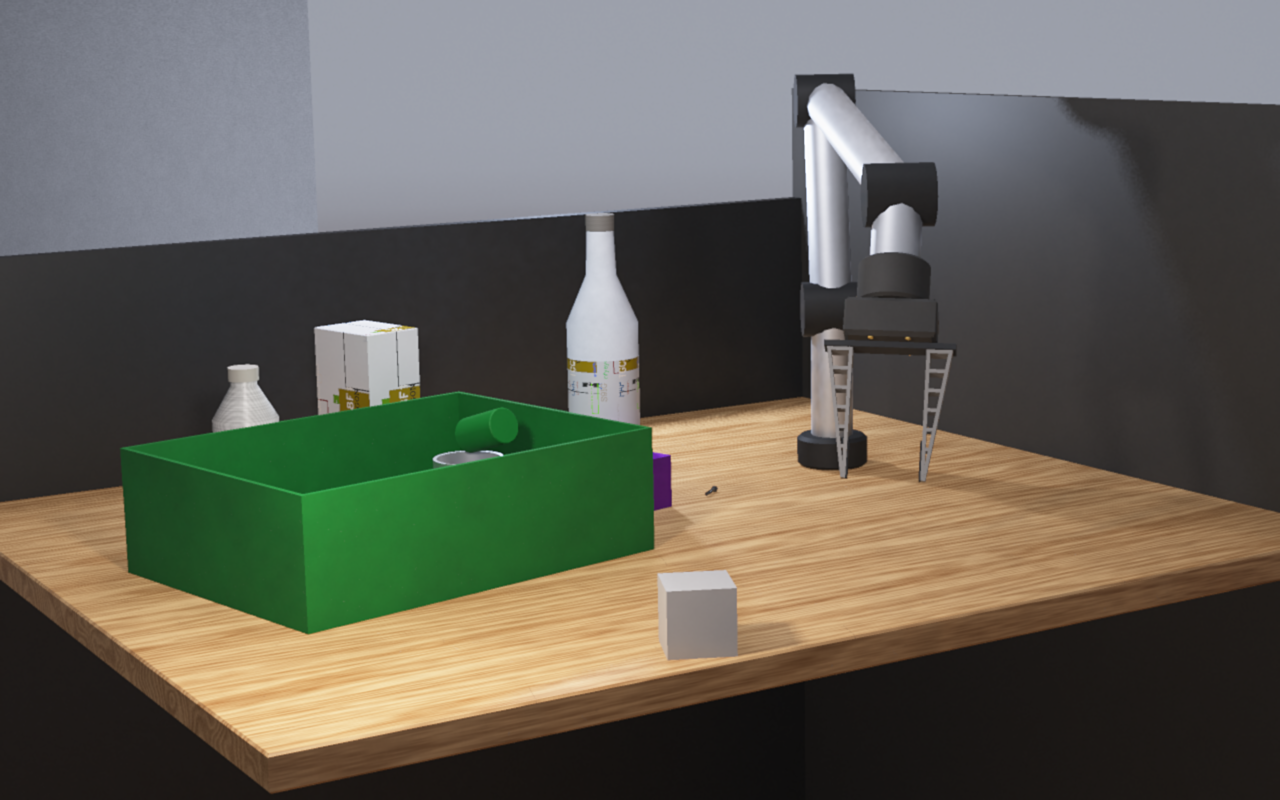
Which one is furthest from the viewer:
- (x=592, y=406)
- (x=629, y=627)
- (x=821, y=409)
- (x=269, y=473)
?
(x=821, y=409)

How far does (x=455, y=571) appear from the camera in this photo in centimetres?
194.0

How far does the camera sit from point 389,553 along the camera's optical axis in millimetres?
1888

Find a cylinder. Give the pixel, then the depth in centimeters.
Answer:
(486,430), 212.2 centimeters

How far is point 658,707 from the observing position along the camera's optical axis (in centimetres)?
171.1

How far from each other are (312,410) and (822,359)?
0.598m

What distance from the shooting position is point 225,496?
190.8 cm

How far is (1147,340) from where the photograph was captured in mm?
2336

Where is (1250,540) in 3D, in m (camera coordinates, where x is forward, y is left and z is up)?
(2.093, -0.586, -0.135)

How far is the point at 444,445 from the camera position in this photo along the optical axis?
7.518ft

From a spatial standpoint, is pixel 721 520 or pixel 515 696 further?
pixel 721 520

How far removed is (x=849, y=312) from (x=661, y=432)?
71.5 centimetres

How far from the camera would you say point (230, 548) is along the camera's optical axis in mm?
1914

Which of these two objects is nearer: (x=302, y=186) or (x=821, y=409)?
(x=821, y=409)

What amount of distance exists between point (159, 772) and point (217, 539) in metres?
0.680

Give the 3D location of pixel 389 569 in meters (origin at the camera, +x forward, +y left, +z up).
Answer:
(1.890, 0.217, -0.147)

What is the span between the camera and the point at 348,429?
2205 mm

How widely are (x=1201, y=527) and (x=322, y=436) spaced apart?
0.877 meters
